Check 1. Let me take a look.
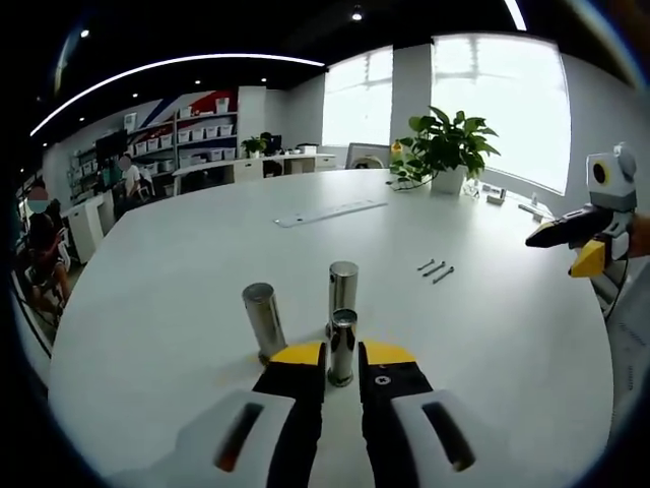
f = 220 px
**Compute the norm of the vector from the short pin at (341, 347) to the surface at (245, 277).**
6.6 inches

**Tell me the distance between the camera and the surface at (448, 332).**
6.6 inches

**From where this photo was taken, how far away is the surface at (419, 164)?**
27.6 inches

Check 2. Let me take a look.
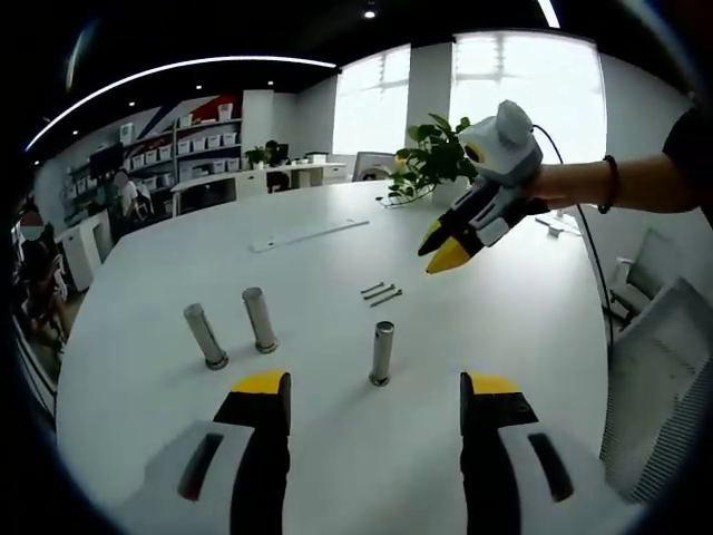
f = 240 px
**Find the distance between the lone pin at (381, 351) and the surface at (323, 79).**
214.1 inches

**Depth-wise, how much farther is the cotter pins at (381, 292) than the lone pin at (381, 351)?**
5.8 inches

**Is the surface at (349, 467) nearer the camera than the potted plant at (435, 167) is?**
Yep

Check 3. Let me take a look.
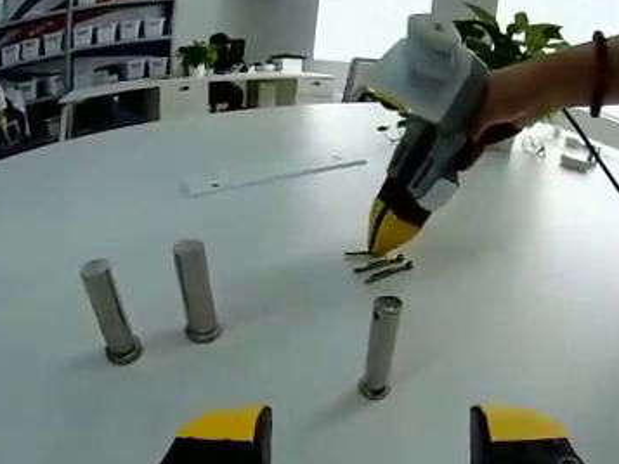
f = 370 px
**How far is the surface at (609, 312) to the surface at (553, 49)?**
28.1 inches

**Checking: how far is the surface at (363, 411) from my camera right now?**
7.1 inches

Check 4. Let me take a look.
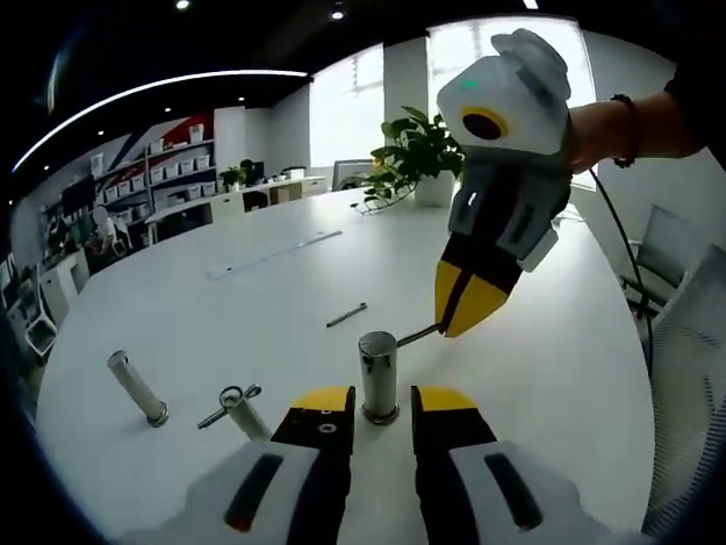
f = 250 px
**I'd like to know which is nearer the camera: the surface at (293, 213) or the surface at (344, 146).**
The surface at (293, 213)

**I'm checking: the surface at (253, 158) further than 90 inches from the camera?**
Yep

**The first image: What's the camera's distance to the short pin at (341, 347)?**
4.3 inches

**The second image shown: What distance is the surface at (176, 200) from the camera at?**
81.0 inches

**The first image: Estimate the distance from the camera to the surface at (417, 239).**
13.8 inches

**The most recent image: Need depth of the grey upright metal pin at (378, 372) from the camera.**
4.7 inches

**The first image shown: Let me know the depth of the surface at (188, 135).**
132.2 inches

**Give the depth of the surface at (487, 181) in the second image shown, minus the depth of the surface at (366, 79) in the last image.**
-97.4 inches

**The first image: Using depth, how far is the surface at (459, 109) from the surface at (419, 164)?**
83.6 inches

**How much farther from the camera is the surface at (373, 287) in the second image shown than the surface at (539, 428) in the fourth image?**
8.5 inches

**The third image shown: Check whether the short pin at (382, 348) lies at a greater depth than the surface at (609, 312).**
Nope

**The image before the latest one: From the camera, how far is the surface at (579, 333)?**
8.9 inches

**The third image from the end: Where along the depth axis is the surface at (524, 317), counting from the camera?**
10.7 inches

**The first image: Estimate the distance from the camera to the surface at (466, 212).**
21.4 inches

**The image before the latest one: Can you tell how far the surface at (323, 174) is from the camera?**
21.1 inches

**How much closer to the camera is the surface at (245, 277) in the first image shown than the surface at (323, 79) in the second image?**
134.1 inches

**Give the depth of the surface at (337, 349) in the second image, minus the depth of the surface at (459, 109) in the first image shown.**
-64.6 inches

